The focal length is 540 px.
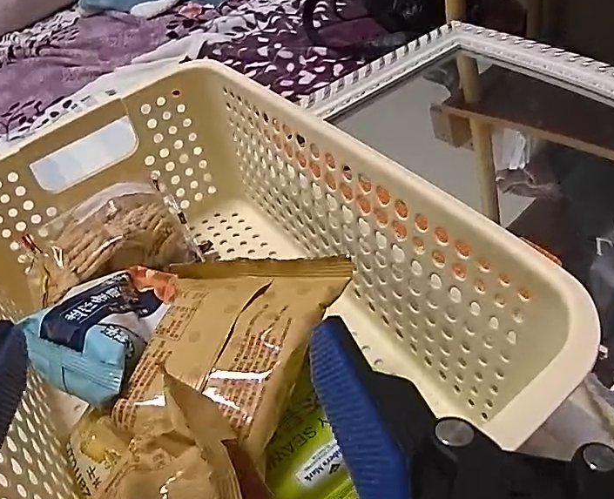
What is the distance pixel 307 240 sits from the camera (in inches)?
11.98

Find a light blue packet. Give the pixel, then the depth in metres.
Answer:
(84,338), 0.197 metres

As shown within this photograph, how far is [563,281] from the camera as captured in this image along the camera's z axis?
15.0 cm

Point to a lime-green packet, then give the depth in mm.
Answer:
[315, 477], 183 mm

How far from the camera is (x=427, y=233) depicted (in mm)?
197

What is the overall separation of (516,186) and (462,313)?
0.197 m

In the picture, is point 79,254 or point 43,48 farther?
point 43,48

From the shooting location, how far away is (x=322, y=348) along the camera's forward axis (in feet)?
0.386

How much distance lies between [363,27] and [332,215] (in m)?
0.638

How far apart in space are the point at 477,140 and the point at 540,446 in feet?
0.869

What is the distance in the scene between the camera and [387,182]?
0.208 meters

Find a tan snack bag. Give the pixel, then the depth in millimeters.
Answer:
[232,338], 191 millimeters

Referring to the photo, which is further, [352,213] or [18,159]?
[18,159]

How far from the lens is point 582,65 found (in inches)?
17.23

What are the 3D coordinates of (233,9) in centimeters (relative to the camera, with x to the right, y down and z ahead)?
(-12.8, -46.8, 96.8)

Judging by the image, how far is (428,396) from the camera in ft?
0.793

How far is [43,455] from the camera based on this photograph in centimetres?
20.3

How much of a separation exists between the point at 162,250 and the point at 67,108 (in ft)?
2.082

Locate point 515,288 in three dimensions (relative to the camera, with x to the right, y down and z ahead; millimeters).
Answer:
(70, 14, 169)

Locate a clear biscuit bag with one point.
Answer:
[111,233]

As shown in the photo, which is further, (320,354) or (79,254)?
(79,254)
